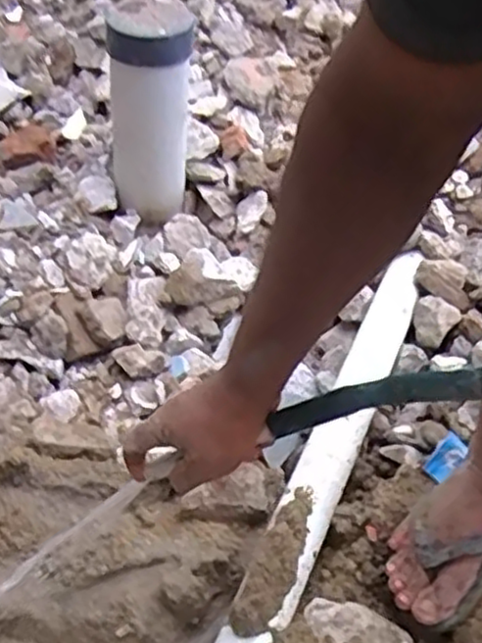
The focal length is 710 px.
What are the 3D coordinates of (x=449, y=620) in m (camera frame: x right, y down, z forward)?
(0.212, 0.305, 0.764)

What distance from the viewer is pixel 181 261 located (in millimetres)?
1099

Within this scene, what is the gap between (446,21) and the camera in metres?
0.274

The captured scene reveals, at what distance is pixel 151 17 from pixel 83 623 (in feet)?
2.492

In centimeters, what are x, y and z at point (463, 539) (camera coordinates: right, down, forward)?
(23.1, 22.6, 77.3)

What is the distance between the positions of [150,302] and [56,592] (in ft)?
1.358

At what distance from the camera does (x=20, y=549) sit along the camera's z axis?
832mm

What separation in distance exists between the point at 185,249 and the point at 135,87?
25.5 centimetres

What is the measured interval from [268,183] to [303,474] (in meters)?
0.500

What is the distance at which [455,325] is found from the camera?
0.993 metres

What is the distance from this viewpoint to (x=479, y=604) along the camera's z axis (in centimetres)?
77.2

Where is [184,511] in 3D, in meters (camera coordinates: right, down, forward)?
(-0.067, 0.222, 0.856)

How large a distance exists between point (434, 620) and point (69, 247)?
67.3 centimetres

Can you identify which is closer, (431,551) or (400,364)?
(431,551)

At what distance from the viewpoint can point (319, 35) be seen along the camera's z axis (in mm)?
1303

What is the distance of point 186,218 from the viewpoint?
1.110 m

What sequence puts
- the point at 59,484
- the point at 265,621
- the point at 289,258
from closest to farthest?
1. the point at 289,258
2. the point at 265,621
3. the point at 59,484

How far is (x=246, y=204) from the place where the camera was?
112.3 centimetres

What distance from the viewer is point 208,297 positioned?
3.469ft

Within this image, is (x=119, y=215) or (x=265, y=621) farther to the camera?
(x=119, y=215)

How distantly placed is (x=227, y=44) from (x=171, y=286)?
0.495 meters

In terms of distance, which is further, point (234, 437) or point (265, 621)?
point (265, 621)

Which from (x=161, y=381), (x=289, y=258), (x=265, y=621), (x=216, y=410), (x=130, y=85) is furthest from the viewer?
(x=130, y=85)
